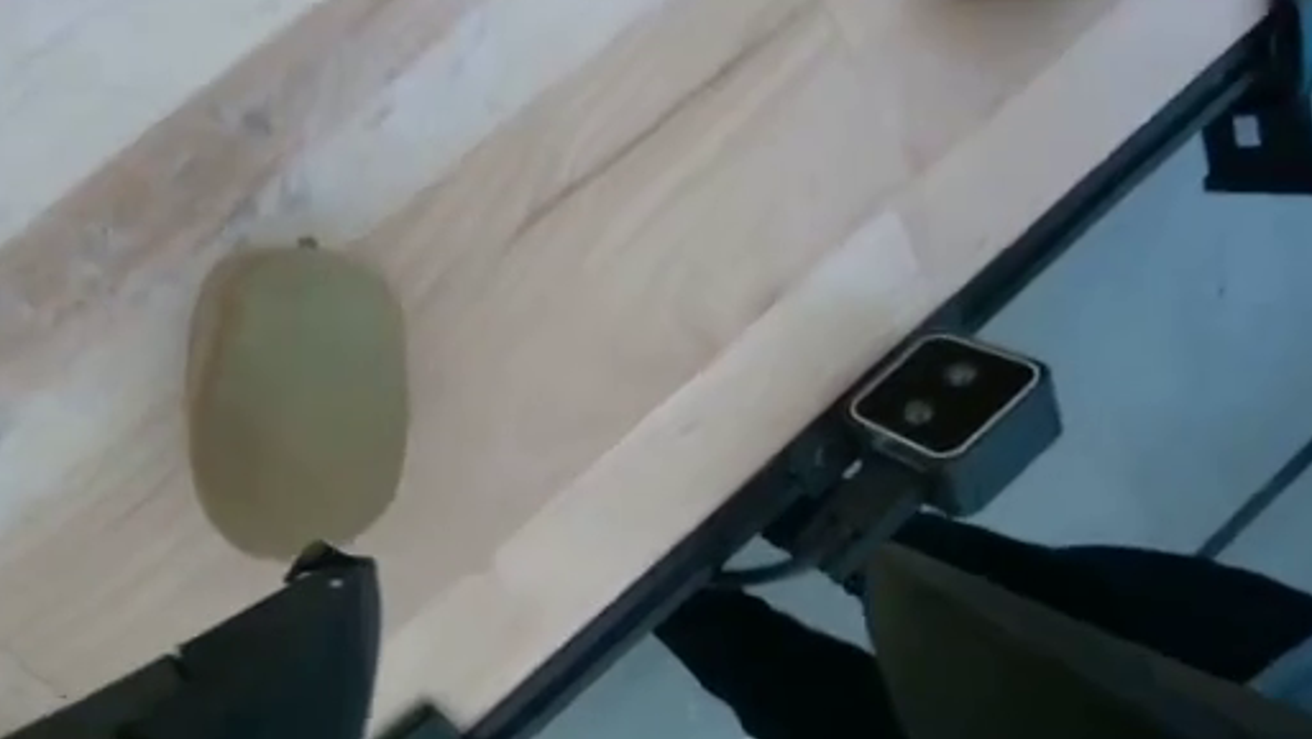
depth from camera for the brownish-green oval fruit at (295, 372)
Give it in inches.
6.5 inches
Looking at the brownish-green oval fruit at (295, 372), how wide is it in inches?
1.7 inches
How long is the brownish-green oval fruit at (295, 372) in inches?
2.5 inches
